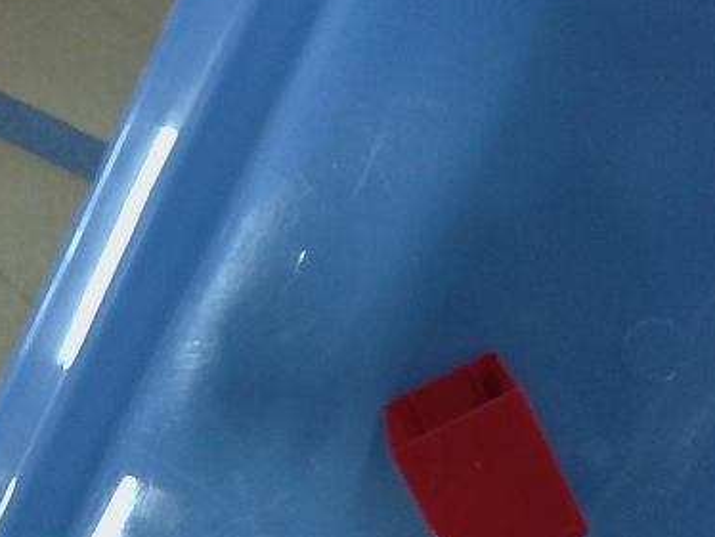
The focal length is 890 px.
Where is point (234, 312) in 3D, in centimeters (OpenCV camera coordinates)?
(-2.9, 1.0, 21.1)

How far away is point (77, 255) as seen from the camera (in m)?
0.179

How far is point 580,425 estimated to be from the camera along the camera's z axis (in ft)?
0.713

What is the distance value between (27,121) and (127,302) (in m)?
0.052

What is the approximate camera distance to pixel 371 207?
0.208m

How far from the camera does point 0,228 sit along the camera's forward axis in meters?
0.209

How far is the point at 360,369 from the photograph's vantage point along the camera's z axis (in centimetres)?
21.4

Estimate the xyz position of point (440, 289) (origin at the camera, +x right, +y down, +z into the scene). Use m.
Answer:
(0.020, 0.005, 0.212)

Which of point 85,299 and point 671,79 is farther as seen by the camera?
point 671,79

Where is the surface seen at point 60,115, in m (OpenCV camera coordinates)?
(-0.068, -0.035, 0.206)

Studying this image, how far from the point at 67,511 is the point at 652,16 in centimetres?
17.9

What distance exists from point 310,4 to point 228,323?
0.248 ft

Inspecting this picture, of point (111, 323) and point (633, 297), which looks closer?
point (111, 323)

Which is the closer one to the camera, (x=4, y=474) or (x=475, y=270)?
(x=4, y=474)

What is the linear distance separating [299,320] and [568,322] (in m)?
0.065

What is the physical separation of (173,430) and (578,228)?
4.28 inches

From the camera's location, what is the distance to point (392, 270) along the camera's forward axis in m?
0.211

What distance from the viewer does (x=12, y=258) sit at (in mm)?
210

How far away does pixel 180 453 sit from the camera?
0.709 ft

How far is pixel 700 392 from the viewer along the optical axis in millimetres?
216

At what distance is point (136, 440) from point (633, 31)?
15.2 cm
